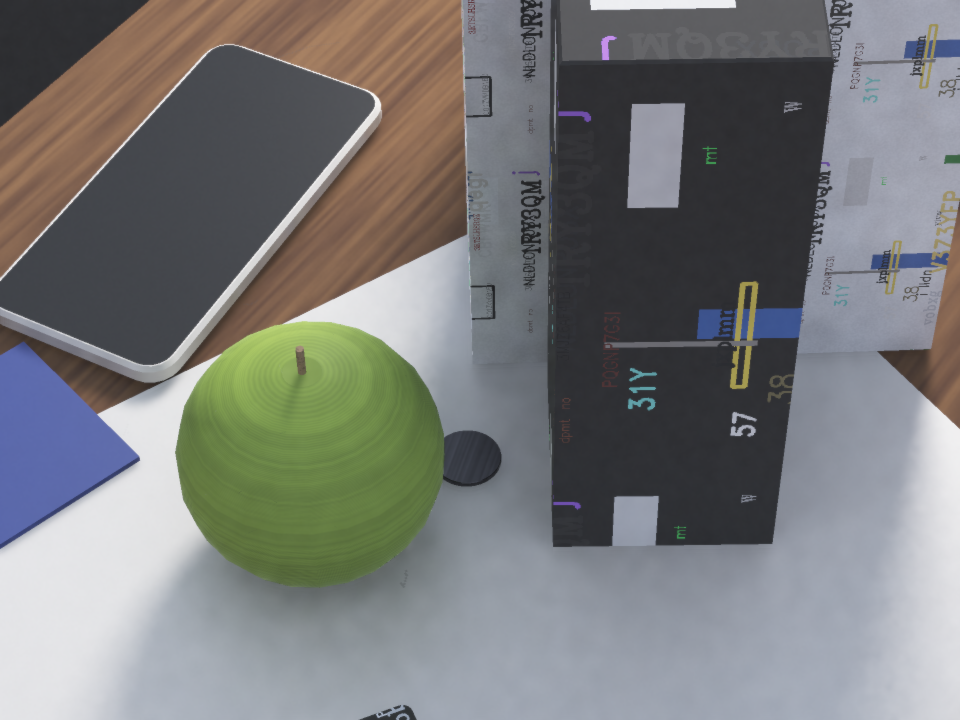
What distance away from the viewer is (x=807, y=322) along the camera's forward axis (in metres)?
0.783

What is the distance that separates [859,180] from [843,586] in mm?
127

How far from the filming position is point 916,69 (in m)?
0.701

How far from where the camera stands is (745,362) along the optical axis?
0.677 meters

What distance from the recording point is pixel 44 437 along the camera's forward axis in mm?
773

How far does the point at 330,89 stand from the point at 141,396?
15.5 cm

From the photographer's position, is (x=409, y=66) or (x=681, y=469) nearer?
(x=681, y=469)

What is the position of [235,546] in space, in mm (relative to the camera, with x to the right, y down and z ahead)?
(-73, 55, 698)

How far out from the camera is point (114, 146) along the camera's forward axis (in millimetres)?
869

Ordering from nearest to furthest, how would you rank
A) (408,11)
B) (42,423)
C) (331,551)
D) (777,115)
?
(777,115)
(331,551)
(42,423)
(408,11)

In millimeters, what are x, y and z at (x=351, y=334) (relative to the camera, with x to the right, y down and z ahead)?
(-39, -8, 710)

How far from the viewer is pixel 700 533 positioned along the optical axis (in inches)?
29.00

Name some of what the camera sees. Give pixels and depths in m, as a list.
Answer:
- box (678, 261): 0.645 m

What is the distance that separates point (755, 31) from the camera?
59.8cm

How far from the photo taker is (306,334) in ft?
2.314

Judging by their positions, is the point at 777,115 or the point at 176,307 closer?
the point at 777,115

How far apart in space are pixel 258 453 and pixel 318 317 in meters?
0.135

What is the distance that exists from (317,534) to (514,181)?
0.423ft
